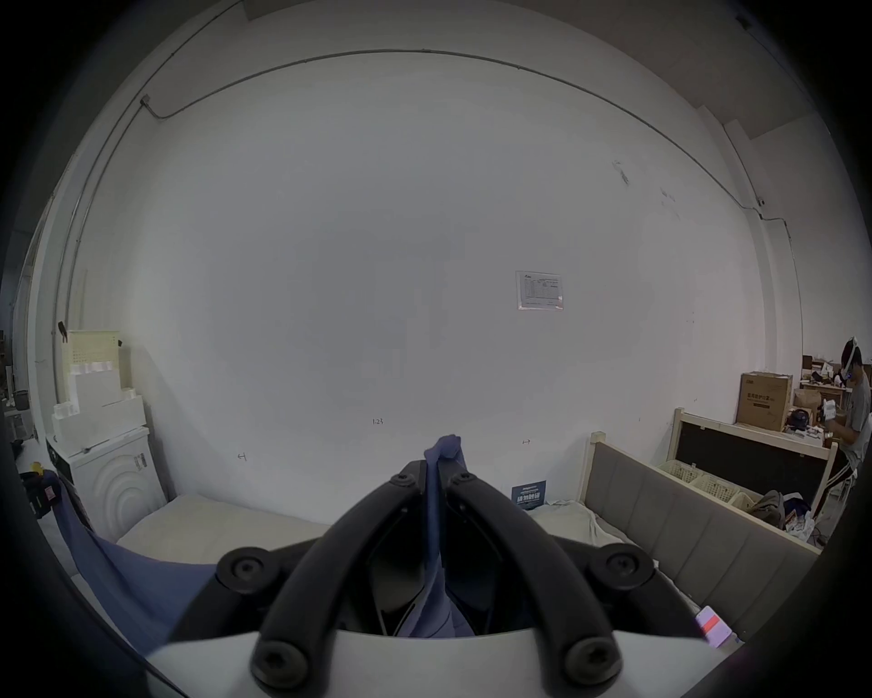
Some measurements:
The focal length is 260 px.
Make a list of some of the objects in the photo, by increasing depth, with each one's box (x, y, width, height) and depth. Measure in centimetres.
1. white paper sheet: [516, 271, 47, 39]; 101.9 cm
2. dark blue sign: [511, 481, 35, 28]; 102.9 cm

